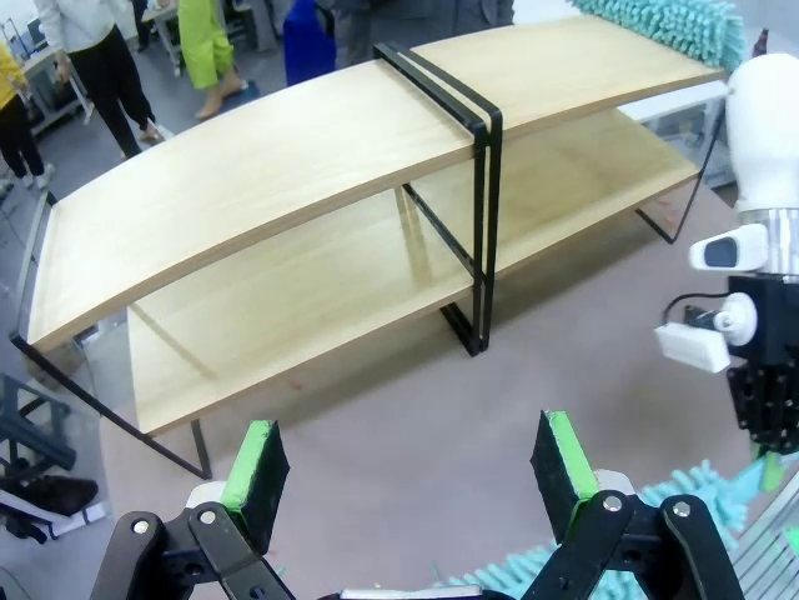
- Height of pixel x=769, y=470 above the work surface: 9 inches
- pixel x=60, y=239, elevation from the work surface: 13 inches
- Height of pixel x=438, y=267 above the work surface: 6 inches
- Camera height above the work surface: 22 inches
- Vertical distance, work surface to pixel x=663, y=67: 13 inches
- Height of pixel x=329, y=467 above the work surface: 0 inches
